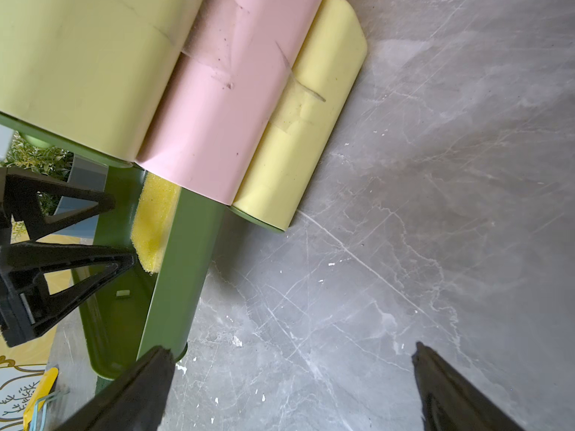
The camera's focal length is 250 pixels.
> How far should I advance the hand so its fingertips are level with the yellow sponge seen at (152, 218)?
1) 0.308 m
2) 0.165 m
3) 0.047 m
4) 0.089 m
2
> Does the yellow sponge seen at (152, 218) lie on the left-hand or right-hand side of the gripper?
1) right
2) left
2
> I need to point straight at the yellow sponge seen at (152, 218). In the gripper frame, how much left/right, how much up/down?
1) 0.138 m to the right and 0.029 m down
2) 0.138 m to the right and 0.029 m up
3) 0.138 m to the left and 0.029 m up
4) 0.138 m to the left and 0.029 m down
4
